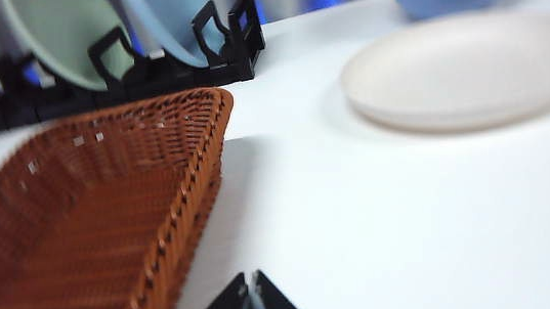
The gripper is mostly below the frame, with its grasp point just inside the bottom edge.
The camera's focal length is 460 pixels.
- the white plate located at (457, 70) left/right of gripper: right
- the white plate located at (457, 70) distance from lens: 420 mm
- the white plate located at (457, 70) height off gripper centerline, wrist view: up: 26 mm
